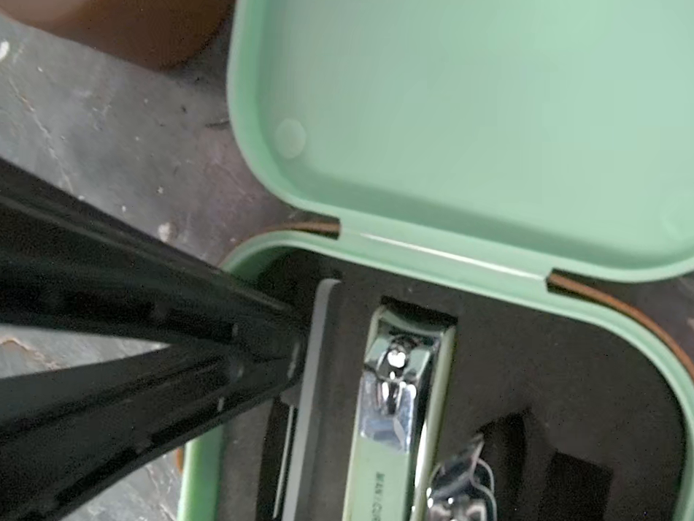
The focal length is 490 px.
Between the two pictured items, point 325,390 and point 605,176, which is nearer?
point 605,176

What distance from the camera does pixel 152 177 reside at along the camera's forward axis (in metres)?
0.15

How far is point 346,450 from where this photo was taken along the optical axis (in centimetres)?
10.9

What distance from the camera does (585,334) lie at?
0.271 ft

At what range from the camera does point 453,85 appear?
0.330 feet

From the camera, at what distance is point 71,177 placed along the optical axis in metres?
0.17

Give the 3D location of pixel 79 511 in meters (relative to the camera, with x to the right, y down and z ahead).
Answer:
(-0.083, 0.077, 0.175)

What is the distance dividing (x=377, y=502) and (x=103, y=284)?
6.4cm

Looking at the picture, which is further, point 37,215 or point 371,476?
point 371,476

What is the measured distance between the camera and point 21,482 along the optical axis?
87 mm

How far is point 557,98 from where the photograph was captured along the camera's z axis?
0.296 ft

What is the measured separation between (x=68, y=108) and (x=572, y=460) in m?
0.17

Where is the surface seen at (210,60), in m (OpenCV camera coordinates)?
(-0.032, -0.047, 0.143)

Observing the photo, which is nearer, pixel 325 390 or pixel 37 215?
pixel 37 215

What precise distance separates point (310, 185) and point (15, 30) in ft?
0.39

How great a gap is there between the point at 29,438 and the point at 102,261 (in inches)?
1.18

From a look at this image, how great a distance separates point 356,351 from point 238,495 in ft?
0.16

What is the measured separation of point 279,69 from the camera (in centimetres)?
12.3

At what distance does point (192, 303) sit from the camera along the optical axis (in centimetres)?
9.5

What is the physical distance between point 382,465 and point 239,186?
0.248 feet

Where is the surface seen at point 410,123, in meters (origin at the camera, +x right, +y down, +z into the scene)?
(0.014, -0.026, 0.106)
